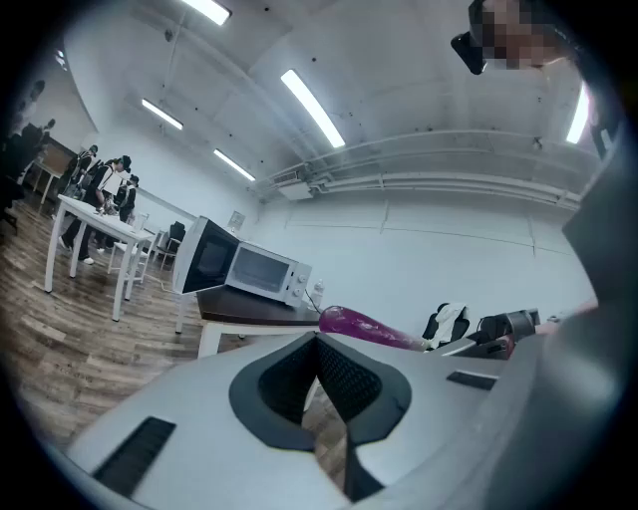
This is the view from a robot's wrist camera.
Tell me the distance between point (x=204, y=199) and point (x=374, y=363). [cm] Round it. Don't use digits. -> Five hundred five centimetres.
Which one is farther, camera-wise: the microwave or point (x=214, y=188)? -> Point (x=214, y=188).
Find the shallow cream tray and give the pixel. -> Not in frame.
